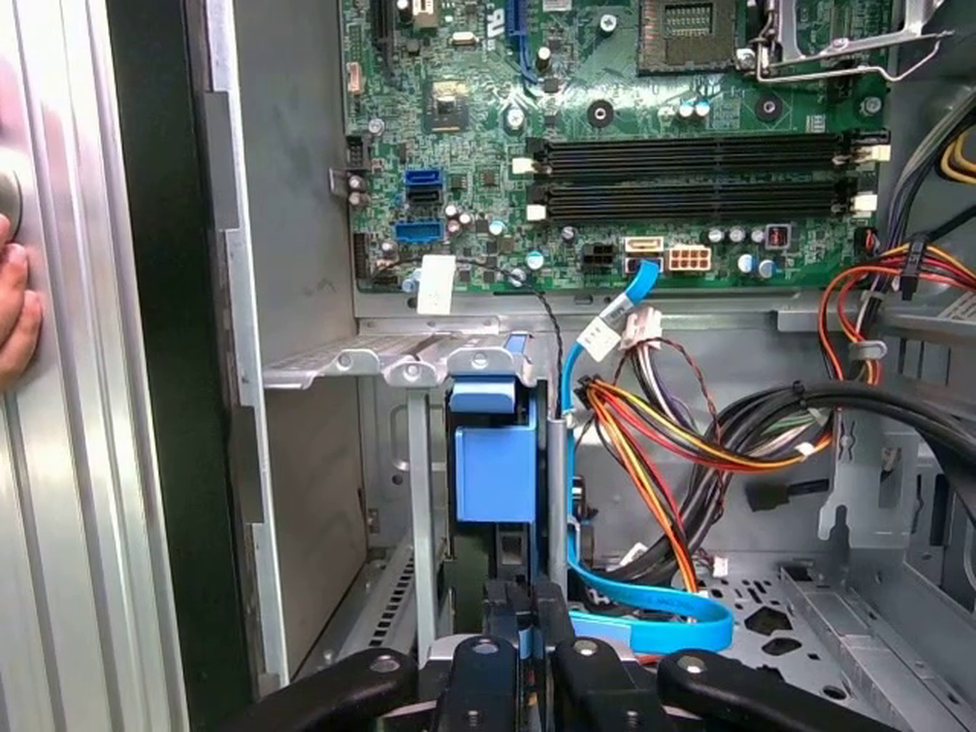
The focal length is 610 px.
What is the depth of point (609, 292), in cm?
29.8
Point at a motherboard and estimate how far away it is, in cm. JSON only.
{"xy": [557, 144], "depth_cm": 27.5}
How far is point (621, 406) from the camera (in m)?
0.249
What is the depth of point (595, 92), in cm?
27.5
